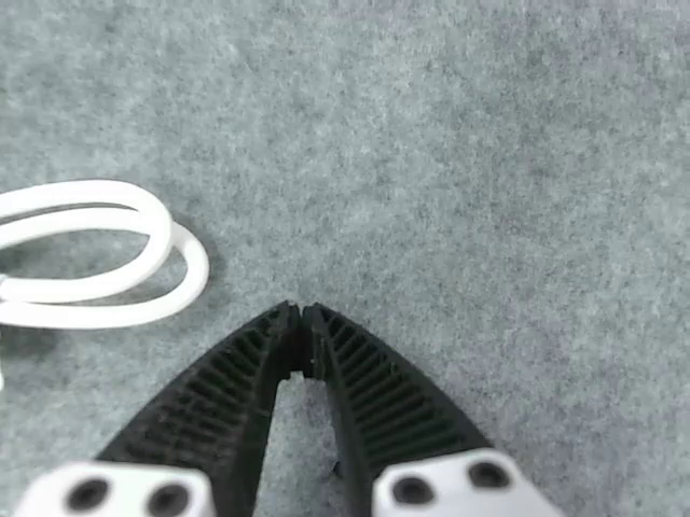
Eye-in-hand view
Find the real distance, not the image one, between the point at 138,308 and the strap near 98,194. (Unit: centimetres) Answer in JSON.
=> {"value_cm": 3.0}
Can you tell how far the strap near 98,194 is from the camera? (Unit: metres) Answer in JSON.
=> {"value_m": 0.121}
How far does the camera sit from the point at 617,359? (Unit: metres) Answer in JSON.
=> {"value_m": 0.149}
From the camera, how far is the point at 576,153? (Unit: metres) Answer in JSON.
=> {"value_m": 0.152}
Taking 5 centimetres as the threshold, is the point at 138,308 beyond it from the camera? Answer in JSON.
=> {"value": true}
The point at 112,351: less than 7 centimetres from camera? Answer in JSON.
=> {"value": false}
